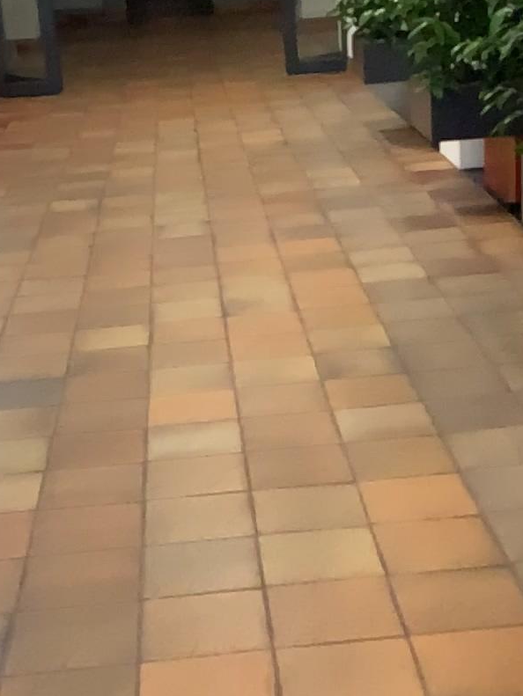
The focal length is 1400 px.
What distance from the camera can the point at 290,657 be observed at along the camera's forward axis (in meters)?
2.55

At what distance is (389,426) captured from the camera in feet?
11.8

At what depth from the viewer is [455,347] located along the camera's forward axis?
164 inches

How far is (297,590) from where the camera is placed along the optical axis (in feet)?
9.14

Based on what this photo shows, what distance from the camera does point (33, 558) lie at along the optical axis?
3.01 meters

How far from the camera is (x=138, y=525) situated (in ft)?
10.3

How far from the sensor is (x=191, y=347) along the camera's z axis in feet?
14.1
